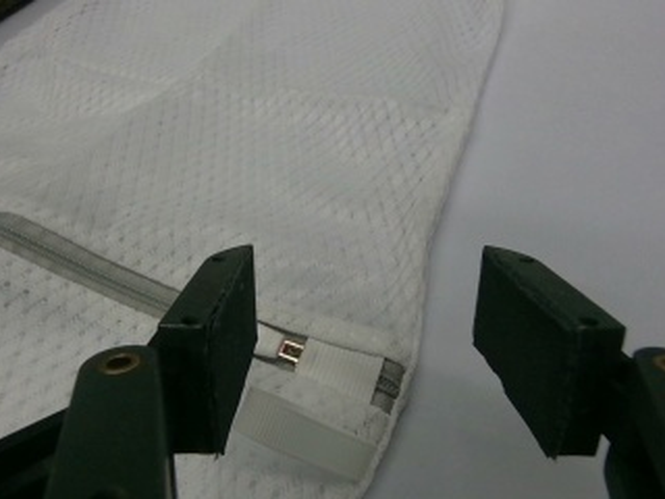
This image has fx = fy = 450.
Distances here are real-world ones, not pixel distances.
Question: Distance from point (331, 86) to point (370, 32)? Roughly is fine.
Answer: 5cm.

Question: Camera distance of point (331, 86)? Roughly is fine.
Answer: 23cm.

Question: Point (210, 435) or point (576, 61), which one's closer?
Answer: Point (210, 435).

